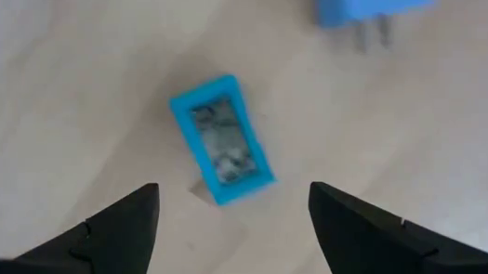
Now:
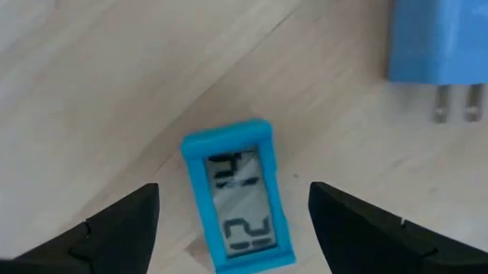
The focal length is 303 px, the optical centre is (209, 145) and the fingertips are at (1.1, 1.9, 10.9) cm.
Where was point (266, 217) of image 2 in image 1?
[244, 149]
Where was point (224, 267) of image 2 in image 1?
[220, 194]
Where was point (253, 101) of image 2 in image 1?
[217, 61]
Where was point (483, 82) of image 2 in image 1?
[387, 10]
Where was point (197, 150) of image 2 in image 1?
[182, 106]
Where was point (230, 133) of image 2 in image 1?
[205, 90]
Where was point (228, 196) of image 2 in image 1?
[212, 137]
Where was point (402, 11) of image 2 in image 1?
out of view
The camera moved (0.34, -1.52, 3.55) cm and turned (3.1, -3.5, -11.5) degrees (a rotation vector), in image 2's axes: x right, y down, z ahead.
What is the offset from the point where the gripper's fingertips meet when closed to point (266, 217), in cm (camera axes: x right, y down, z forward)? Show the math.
Same point in image 1: (244, 149)
Lens distortion: small
With the camera's turn undone = (244, 149) rotated by (-3.1, 3.5, 11.5) degrees = (260, 174)
Parallax in y = 174 - 217 = -43 px
Pixels from centre = 174 - 145 = 29 px
Depth = (focal length * move down - pixels from centre * move ahead) / parallax = (303 * (-1.52) - 29 * 3.55) / (-43) = (-460.56 - 102.95) / (-43) = -563.51 / (-43) = 13.1 cm
Right of the camera = (x - centre x) * depth / focal length = (266 - 209) * 13.1 / 303 = 2.5 cm
Down from the camera = (y - centre y) * depth / focal length = (217 - 145) * 13.1 / 303 = 3.1 cm
Offset = (right, down, depth) - fingertips = (2.5, 3.1, 13.1) - (1.1, 1.9, 10.9) = (1.4, 1.2, 2.2) cm
If I closed now, would that point be between the fingertips? no
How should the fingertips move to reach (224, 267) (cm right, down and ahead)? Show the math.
Same point in image 1: (220, 194)
Lens distortion: small
With the camera's turn undone = (220, 194) rotated by (-3.1, 3.5, 11.5) degrees = (227, 214)
Parallax in y = 214 - 267 = -53 px
Pixels from centre = 214 - 145 = 69 px
Depth = (focal length * move down - pixels from centre * move ahead) / parallax = (303 * (-1.52) - 69 * 3.55) / (-53) = (-460.56 - 244.95) / (-53) = -705.51 / (-53) = 13.3 cm
Right of the camera = (x - centre x) * depth / focal length = (224 - 209) * 13.3 / 303 = 0.7 cm
Down from the camera = (y - centre y) * depth / focal length = (267 - 145) * 13.3 / 303 = 5.4 cm
Offset = (right, down, depth) - fingertips = (0.7, 5.4, 13.3) - (1.1, 1.9, 10.9) = (-0.4, 3.5, 2.4) cm
If I closed now, would that point be between the fingertips? no
